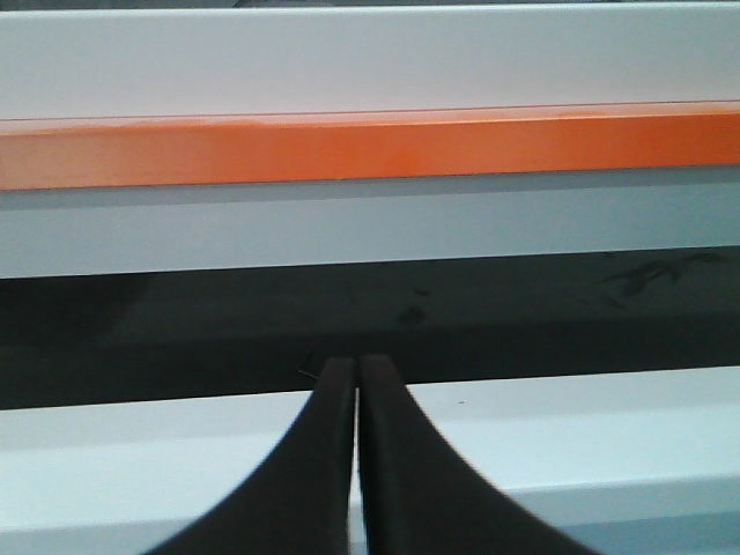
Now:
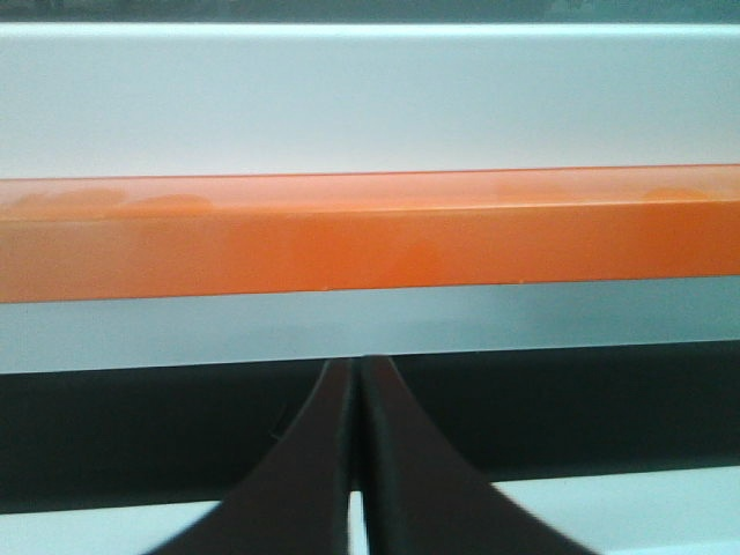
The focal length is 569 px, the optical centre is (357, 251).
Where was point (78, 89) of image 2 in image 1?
[178, 51]
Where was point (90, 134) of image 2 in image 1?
[184, 83]
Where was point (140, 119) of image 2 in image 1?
[218, 72]
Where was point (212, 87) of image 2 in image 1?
[266, 49]
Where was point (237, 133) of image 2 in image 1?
[282, 82]
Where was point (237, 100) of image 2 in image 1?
[283, 58]
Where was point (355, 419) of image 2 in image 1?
on the gripper
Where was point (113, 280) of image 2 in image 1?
[200, 172]
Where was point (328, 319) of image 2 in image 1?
[346, 228]
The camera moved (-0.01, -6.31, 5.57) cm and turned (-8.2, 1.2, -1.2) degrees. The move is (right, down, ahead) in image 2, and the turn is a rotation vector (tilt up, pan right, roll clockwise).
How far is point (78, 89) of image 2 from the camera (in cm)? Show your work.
Same point in image 1: (178, 51)
Lens distortion: small
Corrected for the turn = (178, 51) rotated by (8.2, -1.2, 1.2) degrees = (158, -52)
Parallax in y = -52 − 89 = -141 px
Pixels from centre = -52 − 251 = -303 px
Depth = (focal length × move down − pixels from centre × move ahead) / parallax = (569 × (-6.31) − (-303) × 5.57) / (-141) = (-3590.39 − (-1687.71)) / (-141) = -1902.68 / (-141) = 13.5 cm
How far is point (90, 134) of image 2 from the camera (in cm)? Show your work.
Same point in image 1: (184, 83)
Lens distortion: small
Corrected for the turn = (184, 83) rotated by (8.2, -1.2, 1.2) degrees = (165, -16)
Parallax in y = -16 − 134 = -150 px
Pixels from centre = -16 − 251 = -267 px
Depth = (focal length × move down − pixels from centre × move ahead) / parallax = (569 × (-6.31) − (-267) × 5.57) / (-150) = (-3590.39 − (-1487.19)) / (-150) = -2103.2 / (-150) = 14.0 cm
